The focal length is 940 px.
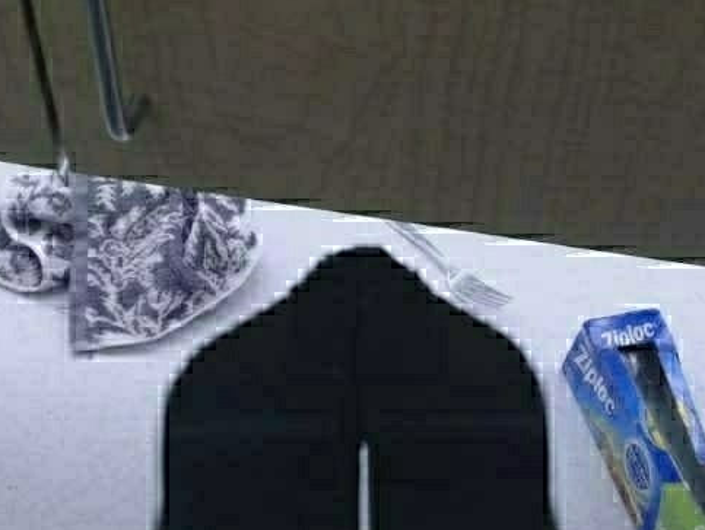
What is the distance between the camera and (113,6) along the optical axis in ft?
1.061

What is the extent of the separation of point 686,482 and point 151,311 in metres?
0.390

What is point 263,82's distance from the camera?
0.339 metres

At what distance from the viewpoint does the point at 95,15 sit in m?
0.299

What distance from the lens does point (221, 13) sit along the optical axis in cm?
31.9

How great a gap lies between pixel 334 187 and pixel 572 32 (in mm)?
117

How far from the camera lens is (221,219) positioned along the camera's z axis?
0.725 metres

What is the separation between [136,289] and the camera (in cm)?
71.4

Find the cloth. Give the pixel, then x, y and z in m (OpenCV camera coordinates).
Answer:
(110, 253), at (-0.185, -0.009, 0.727)

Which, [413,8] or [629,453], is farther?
[629,453]

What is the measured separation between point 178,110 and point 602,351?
1.282 ft

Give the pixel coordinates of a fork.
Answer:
(444, 267)

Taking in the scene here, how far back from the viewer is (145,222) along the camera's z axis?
2.382ft

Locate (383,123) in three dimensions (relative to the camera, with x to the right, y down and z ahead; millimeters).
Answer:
(11, -52, 345)

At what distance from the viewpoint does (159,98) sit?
1.159 feet

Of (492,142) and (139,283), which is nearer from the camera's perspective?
(492,142)

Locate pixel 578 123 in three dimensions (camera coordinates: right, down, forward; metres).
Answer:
(0.081, -0.051, 0.331)

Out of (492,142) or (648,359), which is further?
(648,359)

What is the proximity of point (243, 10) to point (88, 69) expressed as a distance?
2.73 inches
